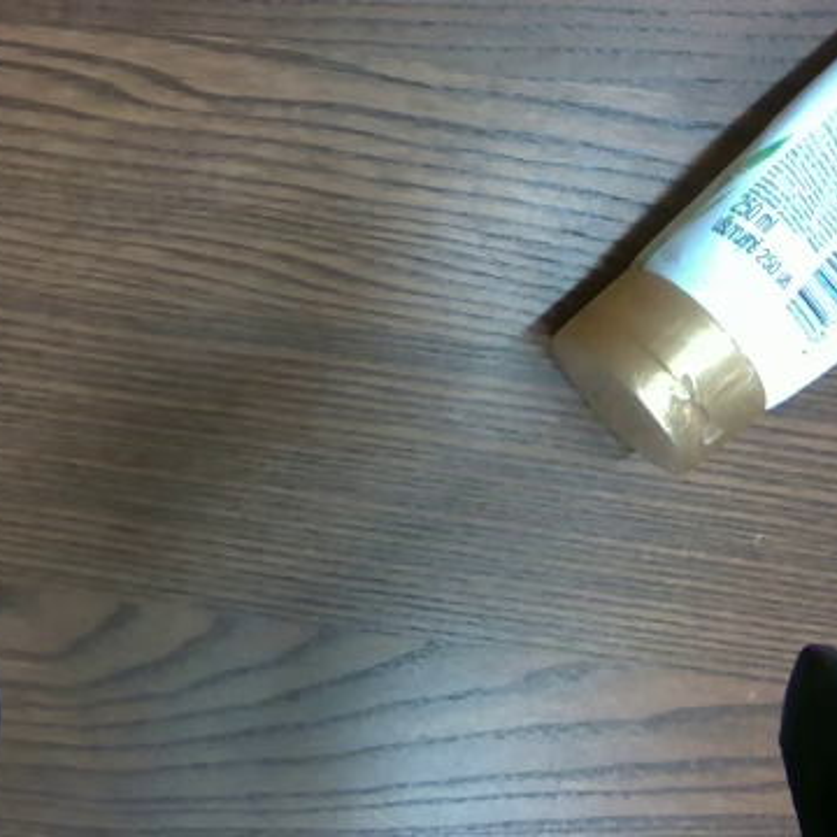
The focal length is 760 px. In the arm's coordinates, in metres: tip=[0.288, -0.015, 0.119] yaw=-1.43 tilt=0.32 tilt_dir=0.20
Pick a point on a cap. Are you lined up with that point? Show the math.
Cap: pixel (656, 363)
Spot straight below the gripper: (382, 476)
Offset right in the image ≈ 0.062 m
Offset up in the image ≈ 0.037 m
Image right, in the arm's axes = (cos(yaw), sin(yaw)) = (cos(-1.43), sin(-1.43)) = (0.140, -0.990)
Image up, in the arm's axes = (-sin(yaw), cos(yaw)) = (0.990, 0.140)
Move = offset right × image right + offset up × image up = 0.062 × (0.140, -0.990) + 0.037 × (0.990, 0.140) = (0.045, -0.056) m
Target = tip + move = (0.288, -0.015) + (0.045, -0.056) = (0.333, -0.071) m
Length of the move = √(0.045² + (-0.056)²) = 0.072 m
Lined up (within 0.02 m)? 0.072 ≥ 0.02, so no
